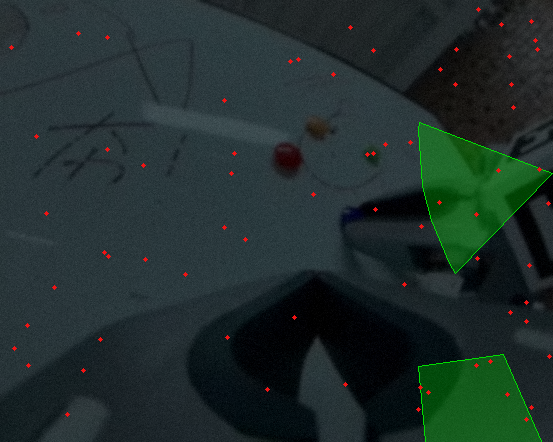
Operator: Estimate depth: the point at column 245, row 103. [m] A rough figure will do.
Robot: 0.22 metres.
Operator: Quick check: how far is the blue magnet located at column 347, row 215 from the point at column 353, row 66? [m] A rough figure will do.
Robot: 0.46 metres.
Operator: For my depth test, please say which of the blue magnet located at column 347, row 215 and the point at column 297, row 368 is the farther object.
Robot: The blue magnet located at column 347, row 215.
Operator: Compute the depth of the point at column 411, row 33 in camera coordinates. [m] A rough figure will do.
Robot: 1.21 metres.
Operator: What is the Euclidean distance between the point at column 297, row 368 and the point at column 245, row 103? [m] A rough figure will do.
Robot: 0.23 metres.
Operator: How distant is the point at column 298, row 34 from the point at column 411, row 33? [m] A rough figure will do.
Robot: 0.99 metres.
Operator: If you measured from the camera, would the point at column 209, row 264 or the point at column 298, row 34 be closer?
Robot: The point at column 209, row 264.
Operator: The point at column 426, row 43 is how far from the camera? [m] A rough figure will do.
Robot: 1.09 metres.
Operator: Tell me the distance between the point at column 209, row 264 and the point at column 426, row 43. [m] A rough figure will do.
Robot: 1.97 metres.
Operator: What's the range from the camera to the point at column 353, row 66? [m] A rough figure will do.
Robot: 0.44 metres.
